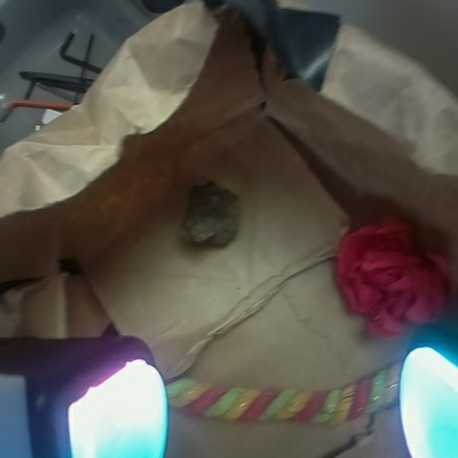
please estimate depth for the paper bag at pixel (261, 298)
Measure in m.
0.207m.
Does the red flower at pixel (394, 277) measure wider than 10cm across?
No.
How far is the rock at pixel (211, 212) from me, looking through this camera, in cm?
18.9cm.
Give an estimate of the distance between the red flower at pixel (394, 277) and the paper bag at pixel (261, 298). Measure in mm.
82mm.
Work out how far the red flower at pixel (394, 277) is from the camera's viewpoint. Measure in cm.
16.7cm.
